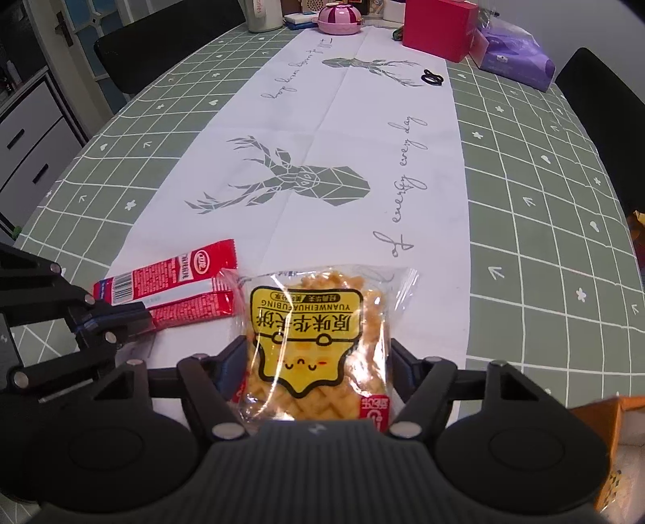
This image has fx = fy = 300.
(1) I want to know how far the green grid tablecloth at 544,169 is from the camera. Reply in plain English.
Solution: 26.4 cm from the camera.
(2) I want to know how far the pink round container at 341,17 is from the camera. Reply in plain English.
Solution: 42.7 cm from the camera.
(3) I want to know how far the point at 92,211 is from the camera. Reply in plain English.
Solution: 26.2 cm from the camera.
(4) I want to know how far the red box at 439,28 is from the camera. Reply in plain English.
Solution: 36.5 cm from the camera.
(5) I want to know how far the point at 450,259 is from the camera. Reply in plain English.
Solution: 21.4 cm from the camera.
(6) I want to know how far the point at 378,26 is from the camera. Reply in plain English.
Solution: 50.4 cm from the camera.
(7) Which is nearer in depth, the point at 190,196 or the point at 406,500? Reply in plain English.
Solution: The point at 406,500 is in front.
